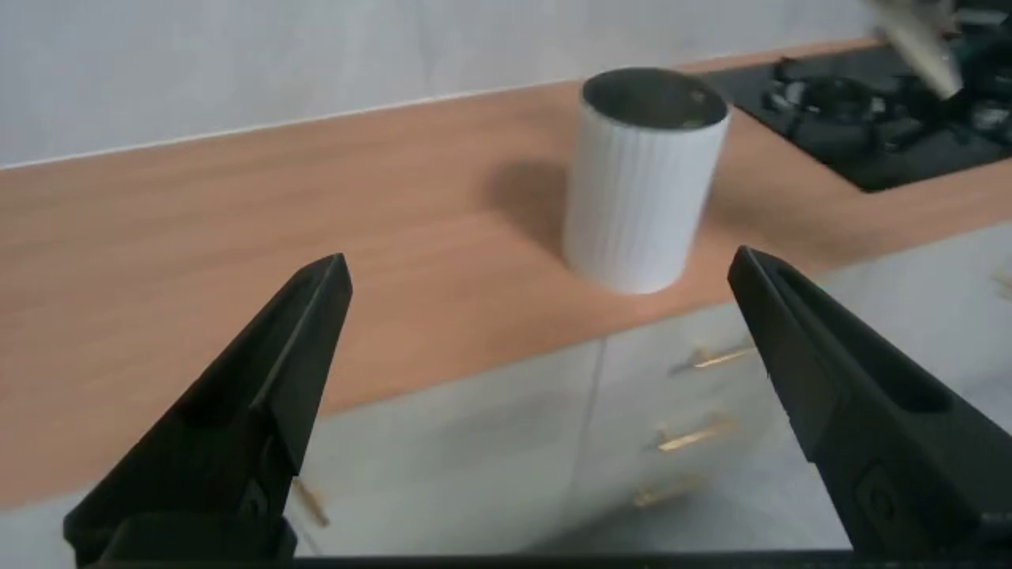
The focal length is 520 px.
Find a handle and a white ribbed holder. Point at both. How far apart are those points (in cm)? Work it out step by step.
Handle: at (721, 425), depth ≈ 95.2 cm
White ribbed holder: at (655, 117), depth ≈ 50.2 cm
Offset in the image plane ≈ 49.4 cm
Depth offset = 95.2 - 50.2 = 45.0 cm
Total distance = √(offset in the image plane² + depth offset²) = √(49.4² + 45.0²) = 66.8 cm
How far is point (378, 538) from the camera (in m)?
0.79
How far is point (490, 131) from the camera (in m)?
0.89
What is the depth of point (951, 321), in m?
0.96
